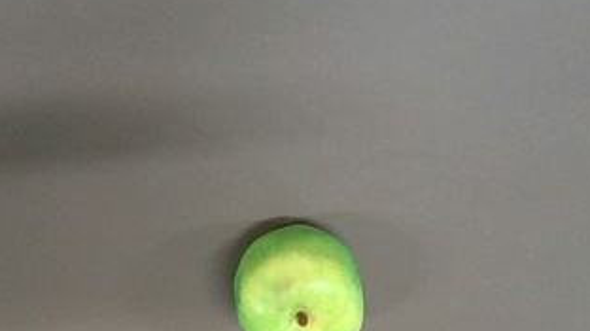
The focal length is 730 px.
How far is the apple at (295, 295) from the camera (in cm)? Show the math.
Real size ≈ 7.4 cm
Endpoints: (239, 314), (357, 275)
Size in pixels = √((357 - 239)² + (314 - 275)²) = 124 px
Distance from the camera = focal length · real size / size in pixels = 730 · 7.4 / 124 = 43.6 cm
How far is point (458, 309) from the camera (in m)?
0.505
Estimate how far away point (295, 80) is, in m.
0.430
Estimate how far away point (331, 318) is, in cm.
42.8
